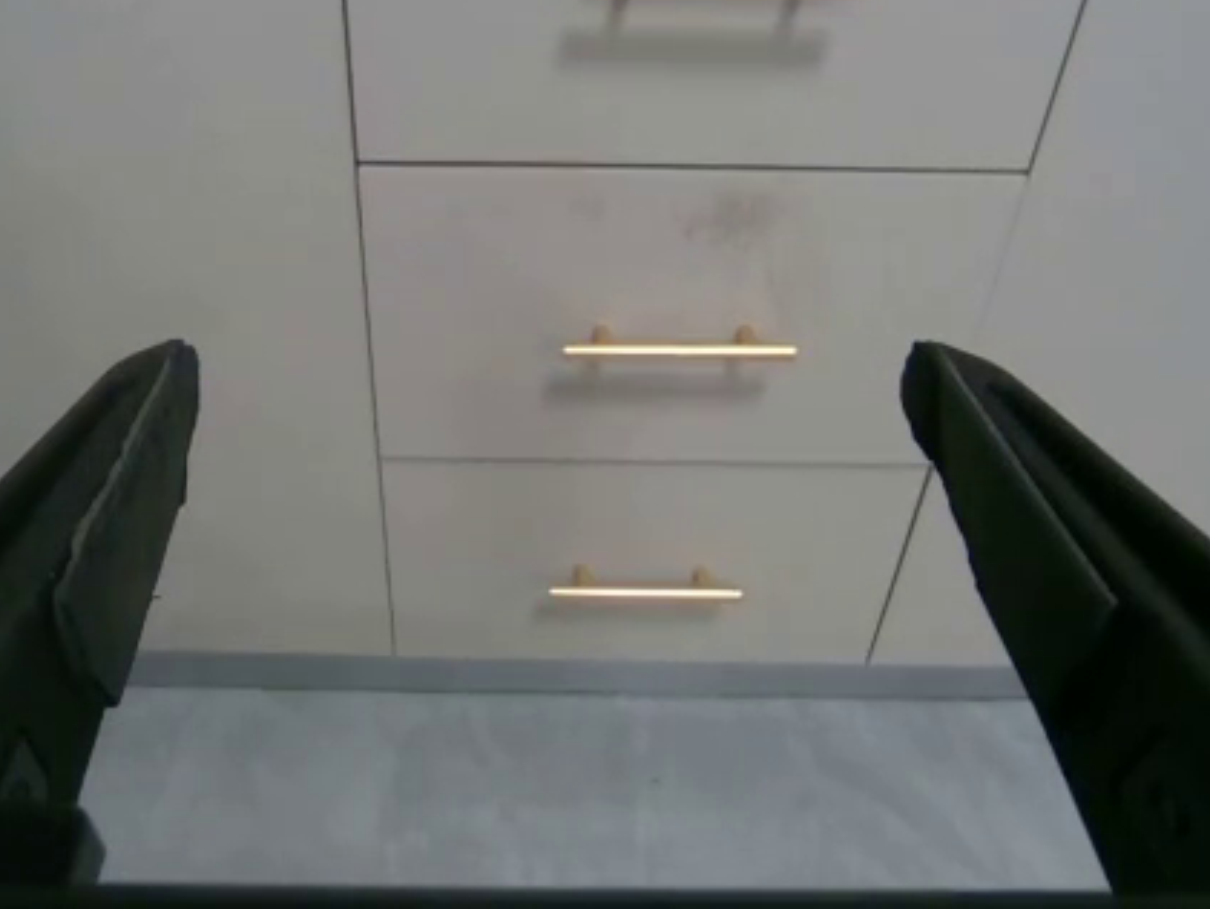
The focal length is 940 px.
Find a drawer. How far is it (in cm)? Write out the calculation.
Pixel: (513, 70)
Endpoints: (352, 21), (1073, 21)
Apparent size = 1073 − 352 = 721 px
Actual size ≈ 41.8 cm
Distance = focal length × actual size / apparent size = 940 × 41.8 / 721 = 54.5 cm
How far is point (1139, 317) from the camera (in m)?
0.655
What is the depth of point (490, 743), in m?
0.832
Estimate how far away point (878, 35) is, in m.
0.543
